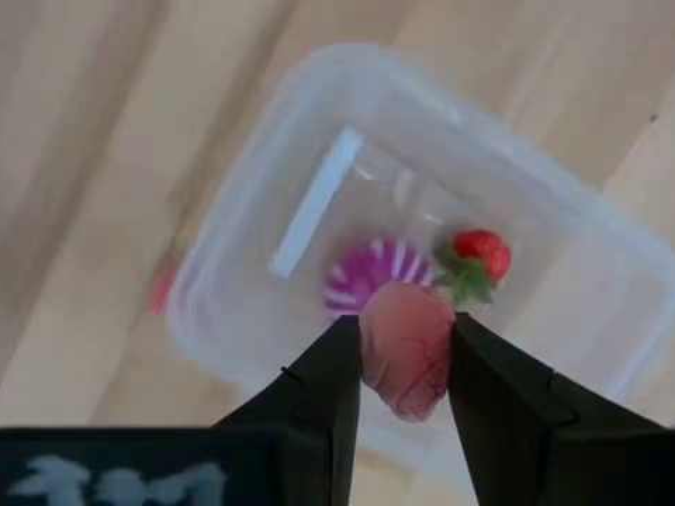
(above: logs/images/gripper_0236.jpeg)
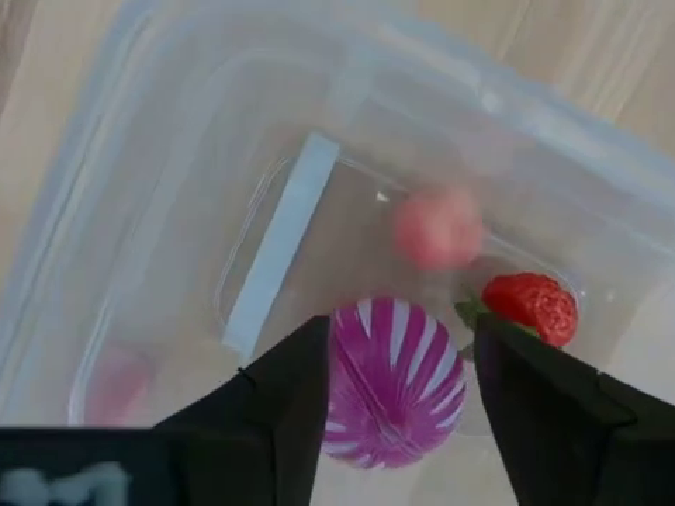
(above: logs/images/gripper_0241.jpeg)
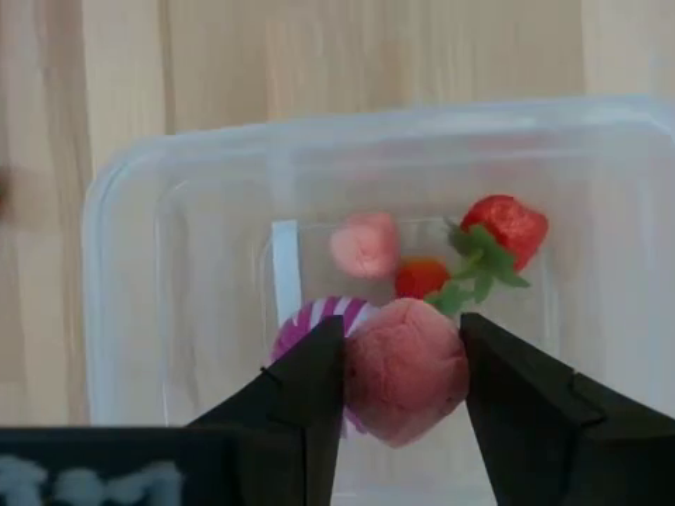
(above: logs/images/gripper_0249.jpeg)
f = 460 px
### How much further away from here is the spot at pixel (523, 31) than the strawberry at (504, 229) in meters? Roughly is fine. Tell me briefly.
Around 0.03m, I think.

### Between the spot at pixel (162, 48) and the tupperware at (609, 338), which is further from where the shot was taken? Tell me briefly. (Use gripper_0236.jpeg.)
The tupperware at (609, 338) is farther.

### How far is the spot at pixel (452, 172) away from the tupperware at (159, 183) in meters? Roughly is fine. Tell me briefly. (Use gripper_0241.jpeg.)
That's roughly 0.10m.

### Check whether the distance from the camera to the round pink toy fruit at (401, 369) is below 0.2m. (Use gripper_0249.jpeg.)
Yes.

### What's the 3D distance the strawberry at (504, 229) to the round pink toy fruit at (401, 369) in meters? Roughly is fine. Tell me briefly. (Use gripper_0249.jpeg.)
0.09m or so.

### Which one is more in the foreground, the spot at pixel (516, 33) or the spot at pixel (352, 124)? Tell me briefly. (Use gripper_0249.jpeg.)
The spot at pixel (352, 124), I think.

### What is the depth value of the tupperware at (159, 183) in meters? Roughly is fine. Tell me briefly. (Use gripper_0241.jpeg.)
0.16m from the camera.

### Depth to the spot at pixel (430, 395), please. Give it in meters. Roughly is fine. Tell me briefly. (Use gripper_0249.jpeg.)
About 0.09m.

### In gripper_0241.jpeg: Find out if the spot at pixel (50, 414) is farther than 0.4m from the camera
No.

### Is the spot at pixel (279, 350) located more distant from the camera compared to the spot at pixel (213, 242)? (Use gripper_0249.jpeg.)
No.

